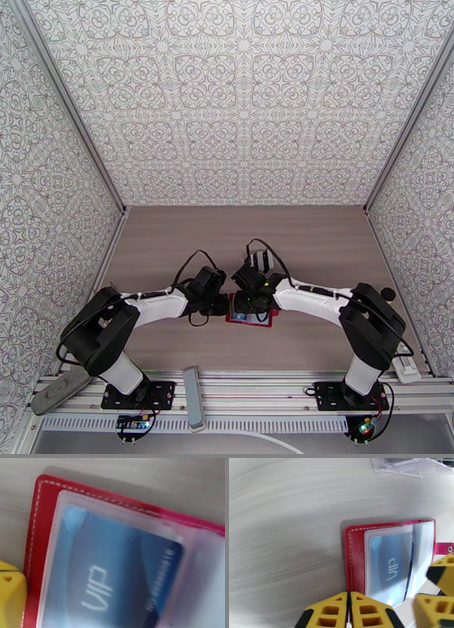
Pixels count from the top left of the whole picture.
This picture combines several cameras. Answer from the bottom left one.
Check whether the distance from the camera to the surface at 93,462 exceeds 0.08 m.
Yes.
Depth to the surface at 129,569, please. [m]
0.113 m.
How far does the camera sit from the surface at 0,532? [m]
0.139 m.
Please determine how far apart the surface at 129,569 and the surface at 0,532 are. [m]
0.075 m.
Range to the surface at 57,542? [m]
0.122 m.
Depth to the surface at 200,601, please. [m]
0.107 m.
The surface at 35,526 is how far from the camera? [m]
0.126 m.
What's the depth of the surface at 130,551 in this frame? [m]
0.111 m.
